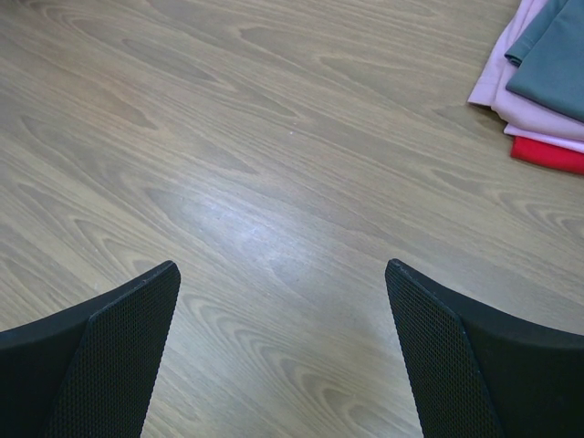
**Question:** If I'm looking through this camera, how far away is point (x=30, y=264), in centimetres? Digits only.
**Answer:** 37.1

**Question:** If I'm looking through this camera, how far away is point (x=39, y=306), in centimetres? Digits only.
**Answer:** 35.4

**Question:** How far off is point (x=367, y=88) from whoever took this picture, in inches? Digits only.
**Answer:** 14.2

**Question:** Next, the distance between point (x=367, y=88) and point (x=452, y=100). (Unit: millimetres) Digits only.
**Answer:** 82

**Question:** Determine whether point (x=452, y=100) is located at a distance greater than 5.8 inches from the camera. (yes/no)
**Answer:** Yes

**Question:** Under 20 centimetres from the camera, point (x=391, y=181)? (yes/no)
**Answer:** No

